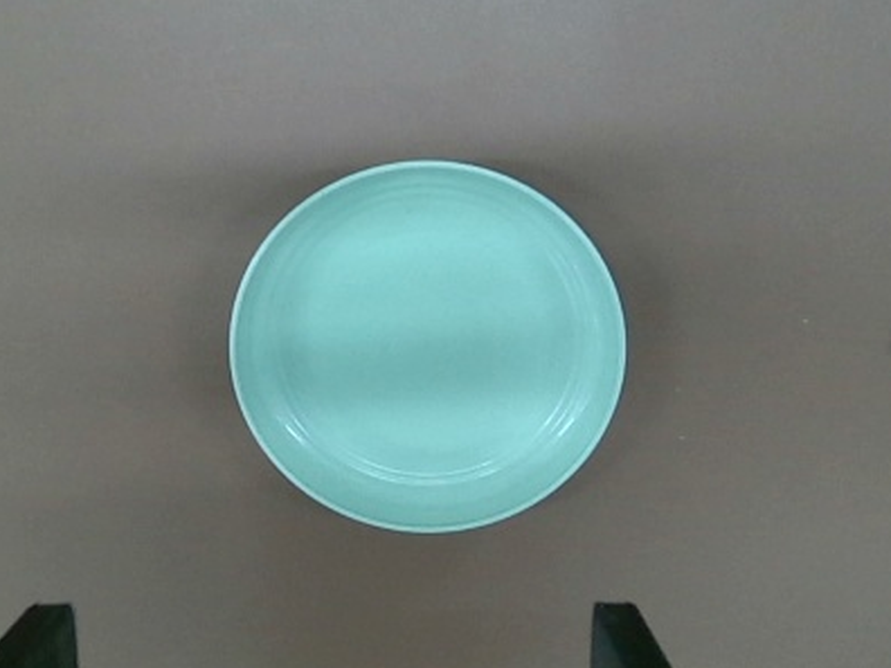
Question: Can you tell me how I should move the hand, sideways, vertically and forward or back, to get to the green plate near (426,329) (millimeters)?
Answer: Right by 28 mm, up by 18 mm and forward by 292 mm.

